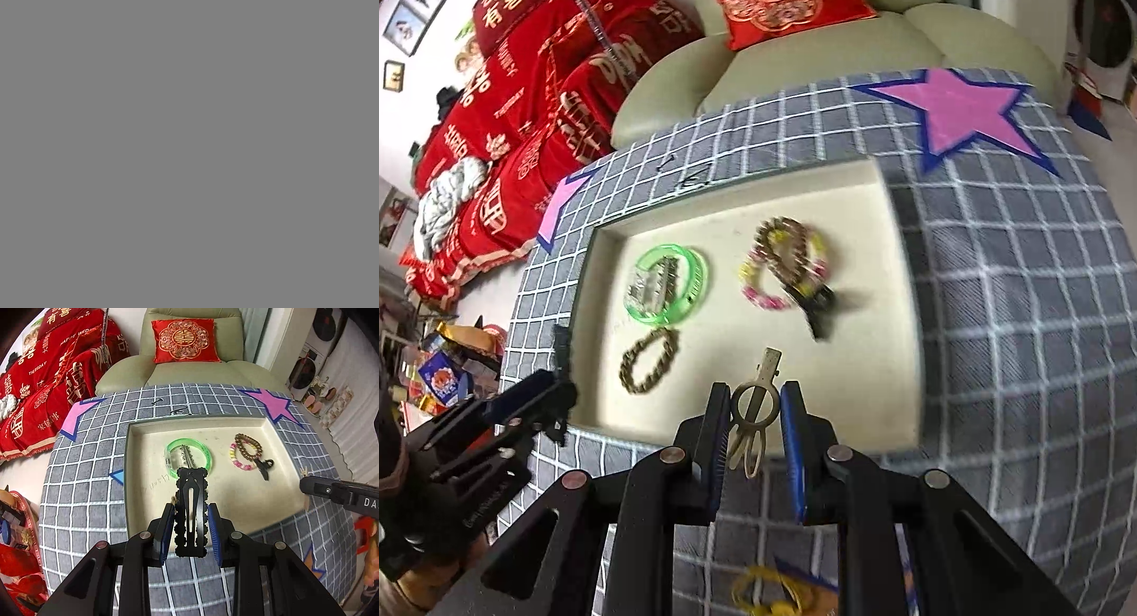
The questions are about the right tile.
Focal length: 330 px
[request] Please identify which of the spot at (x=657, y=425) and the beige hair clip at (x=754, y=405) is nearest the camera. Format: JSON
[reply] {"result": "beige hair clip at (x=754, y=405)"}
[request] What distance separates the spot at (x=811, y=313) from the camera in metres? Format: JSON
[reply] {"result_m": 0.216}
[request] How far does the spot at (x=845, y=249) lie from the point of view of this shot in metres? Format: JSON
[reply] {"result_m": 0.235}
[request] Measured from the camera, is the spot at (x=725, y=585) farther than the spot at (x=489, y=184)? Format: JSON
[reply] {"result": false}
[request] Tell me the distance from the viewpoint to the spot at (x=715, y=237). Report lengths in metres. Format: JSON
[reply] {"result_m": 0.283}
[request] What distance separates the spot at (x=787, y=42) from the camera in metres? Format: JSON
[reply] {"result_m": 0.585}
